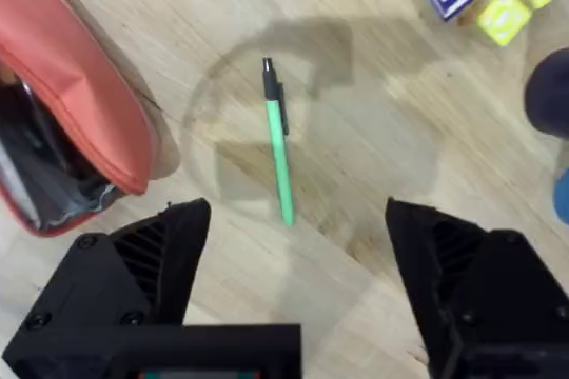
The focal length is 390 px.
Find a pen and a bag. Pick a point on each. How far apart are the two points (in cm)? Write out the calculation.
Pen: pixel (278, 157), depth ~ 32.7 cm
Bag: pixel (60, 117), depth ~ 24.0 cm
Offset across the image ~ 13.3 cm
Depth offset = 32.7 - 24.0 = 8.7 cm
Total distance = sqrt(offset across the image**2 + depth offset**2) = sqrt(13.3**2 + 8.7**2) = 15.9 cm
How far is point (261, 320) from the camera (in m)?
0.386
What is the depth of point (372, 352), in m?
0.406
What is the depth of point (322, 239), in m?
0.362
